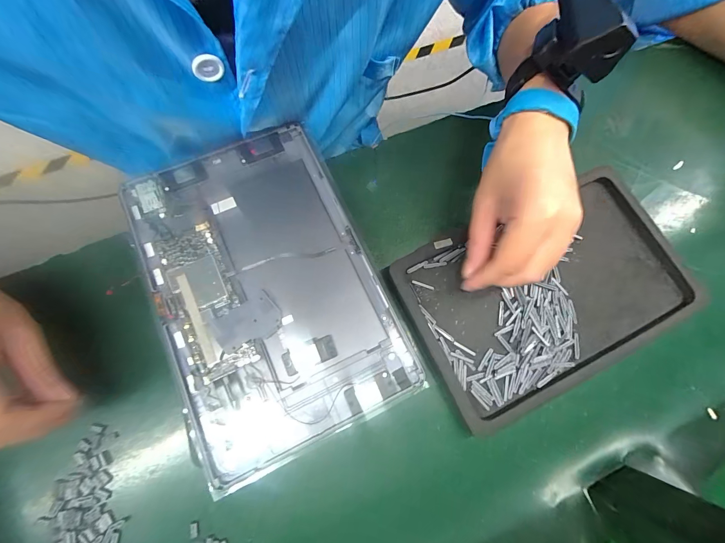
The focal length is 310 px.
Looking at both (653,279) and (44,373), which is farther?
(653,279)

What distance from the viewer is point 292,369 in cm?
23.7

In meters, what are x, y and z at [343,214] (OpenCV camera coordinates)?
(-0.017, -0.049, 0.270)

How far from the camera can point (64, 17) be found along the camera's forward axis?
0.531 ft

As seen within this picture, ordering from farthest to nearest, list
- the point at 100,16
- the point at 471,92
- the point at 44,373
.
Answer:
the point at 471,92, the point at 44,373, the point at 100,16

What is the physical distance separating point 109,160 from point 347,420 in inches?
11.23

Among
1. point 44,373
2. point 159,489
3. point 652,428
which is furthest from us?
point 652,428

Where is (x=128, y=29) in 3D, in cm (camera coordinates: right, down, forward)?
(-13.3, -13.7, 17.6)

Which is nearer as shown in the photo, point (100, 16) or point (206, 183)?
point (100, 16)

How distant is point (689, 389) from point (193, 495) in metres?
0.425

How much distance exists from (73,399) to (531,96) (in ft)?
1.256

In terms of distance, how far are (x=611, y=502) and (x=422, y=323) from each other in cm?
18.1

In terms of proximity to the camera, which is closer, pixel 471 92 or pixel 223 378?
pixel 223 378

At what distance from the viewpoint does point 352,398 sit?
0.232 metres

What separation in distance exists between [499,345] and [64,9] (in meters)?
0.348

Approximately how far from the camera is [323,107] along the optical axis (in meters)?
0.270

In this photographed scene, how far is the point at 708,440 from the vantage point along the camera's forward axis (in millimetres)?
262

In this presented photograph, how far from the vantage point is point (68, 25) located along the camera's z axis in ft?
0.542

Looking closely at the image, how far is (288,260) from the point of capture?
0.261m

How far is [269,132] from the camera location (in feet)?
0.938

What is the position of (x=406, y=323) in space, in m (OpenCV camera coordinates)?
(0.036, 0.043, 0.253)

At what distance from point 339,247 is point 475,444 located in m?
0.197

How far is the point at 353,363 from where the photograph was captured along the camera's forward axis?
241 millimetres
